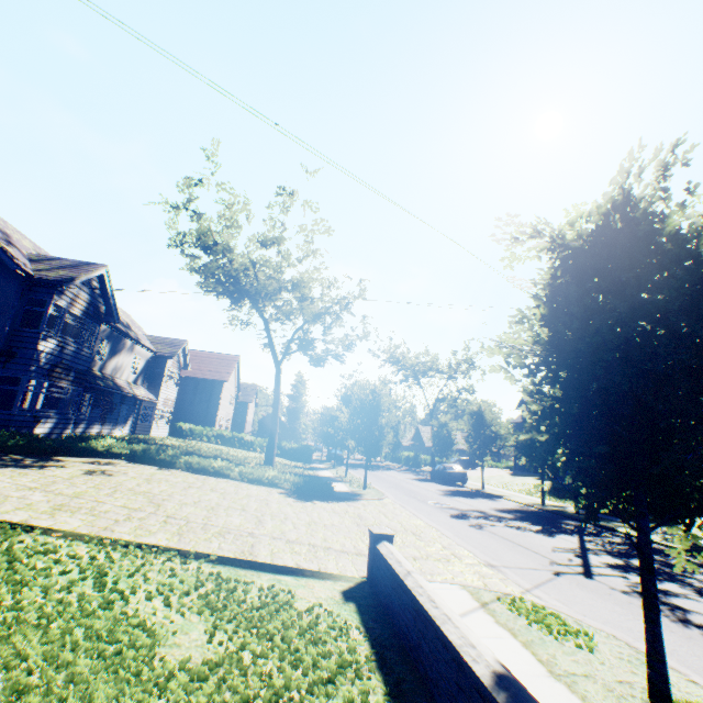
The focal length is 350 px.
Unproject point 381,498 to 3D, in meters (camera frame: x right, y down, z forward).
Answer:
(1.53, 7.44, 17.84)

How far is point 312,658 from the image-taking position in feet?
14.1

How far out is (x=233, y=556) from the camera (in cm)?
675

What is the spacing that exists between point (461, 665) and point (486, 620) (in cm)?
279

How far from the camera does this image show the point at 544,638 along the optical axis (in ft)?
17.3

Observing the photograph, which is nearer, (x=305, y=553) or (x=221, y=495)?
(x=305, y=553)

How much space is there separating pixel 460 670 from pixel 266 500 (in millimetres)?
10585

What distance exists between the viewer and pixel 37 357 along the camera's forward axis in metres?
15.2

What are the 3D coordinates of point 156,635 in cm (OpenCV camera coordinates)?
(-232, 338, 418)

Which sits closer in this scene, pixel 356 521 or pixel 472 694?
pixel 472 694

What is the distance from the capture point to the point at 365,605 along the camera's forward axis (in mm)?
5973

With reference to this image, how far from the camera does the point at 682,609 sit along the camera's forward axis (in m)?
7.20

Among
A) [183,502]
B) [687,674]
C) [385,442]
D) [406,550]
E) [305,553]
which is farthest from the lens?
[385,442]

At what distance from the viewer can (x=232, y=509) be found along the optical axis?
10.5 m

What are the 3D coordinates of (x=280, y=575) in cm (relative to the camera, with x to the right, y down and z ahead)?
(-135, 426, 670)

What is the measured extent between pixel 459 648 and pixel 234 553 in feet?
16.1

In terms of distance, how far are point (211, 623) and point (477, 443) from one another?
27.5 meters

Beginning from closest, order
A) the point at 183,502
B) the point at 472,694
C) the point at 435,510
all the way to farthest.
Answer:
the point at 472,694 → the point at 183,502 → the point at 435,510

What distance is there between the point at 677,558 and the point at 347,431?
54.8ft

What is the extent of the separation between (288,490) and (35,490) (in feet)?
31.7

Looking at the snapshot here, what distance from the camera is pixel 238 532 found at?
8344 millimetres

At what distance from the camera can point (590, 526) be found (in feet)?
52.8

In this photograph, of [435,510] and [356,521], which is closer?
[356,521]
